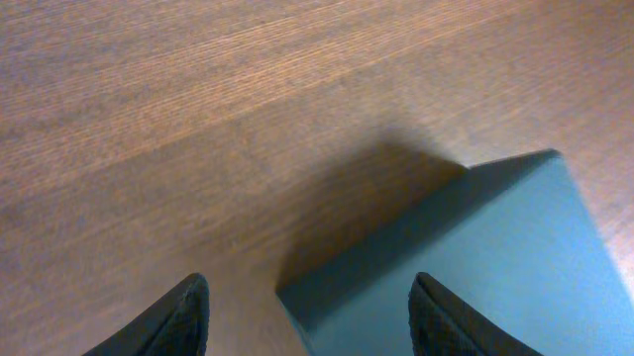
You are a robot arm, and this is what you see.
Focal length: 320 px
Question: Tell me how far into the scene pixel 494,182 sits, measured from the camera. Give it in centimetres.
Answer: Estimated at 21.4 centimeters.

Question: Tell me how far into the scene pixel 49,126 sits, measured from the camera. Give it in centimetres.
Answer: Estimated at 20.1 centimeters.

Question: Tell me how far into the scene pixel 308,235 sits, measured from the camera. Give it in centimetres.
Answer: Estimated at 24.2 centimeters.

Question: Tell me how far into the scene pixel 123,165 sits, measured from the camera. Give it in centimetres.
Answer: Estimated at 21.1 centimeters.

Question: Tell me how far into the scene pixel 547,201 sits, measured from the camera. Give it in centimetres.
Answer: Estimated at 20.6 centimeters.

